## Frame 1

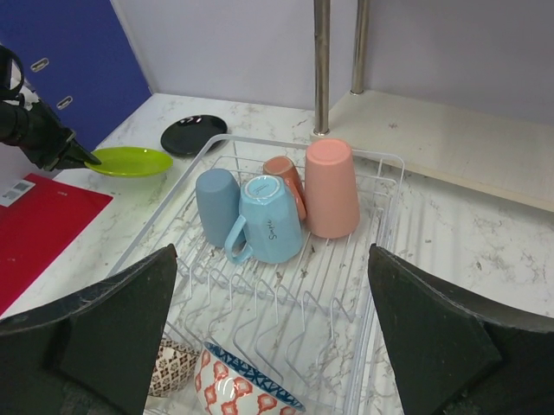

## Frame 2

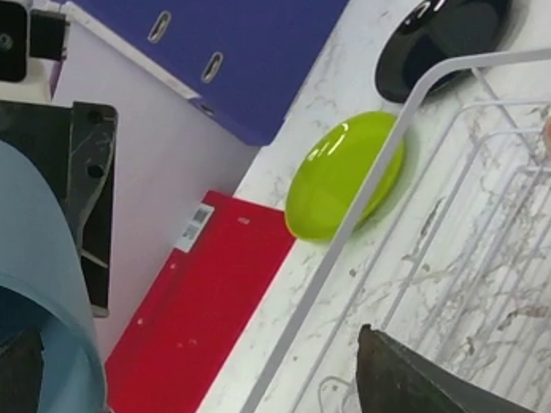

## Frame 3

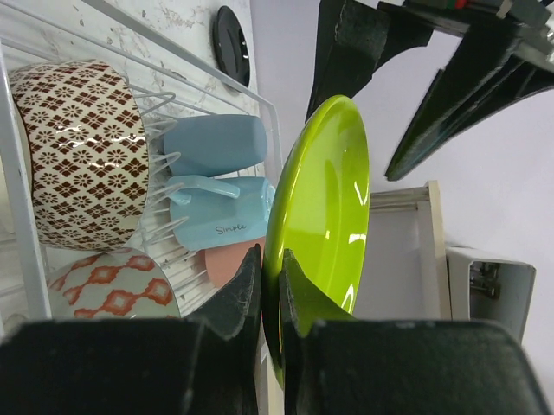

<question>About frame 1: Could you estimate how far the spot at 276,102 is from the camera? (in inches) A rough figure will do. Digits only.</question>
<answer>33</answer>
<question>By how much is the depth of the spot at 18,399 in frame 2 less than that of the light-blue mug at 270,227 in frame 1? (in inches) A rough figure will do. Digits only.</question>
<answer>12</answer>
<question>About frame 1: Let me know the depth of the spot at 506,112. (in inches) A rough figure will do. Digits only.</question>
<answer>25</answer>
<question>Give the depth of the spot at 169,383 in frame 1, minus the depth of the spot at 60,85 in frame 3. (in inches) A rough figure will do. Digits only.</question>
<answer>6</answer>
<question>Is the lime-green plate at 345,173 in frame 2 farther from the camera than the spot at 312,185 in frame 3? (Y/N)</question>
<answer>Y.</answer>
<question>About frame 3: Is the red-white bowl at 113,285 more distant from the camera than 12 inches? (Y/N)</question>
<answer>N.</answer>
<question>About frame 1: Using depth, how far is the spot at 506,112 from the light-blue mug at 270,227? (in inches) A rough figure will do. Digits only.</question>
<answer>21</answer>
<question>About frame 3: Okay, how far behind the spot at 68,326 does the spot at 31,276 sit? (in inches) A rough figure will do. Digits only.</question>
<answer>4</answer>
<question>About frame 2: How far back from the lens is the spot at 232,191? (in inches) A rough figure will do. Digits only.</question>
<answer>35</answer>
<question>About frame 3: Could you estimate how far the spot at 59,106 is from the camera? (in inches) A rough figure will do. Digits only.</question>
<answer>6</answer>
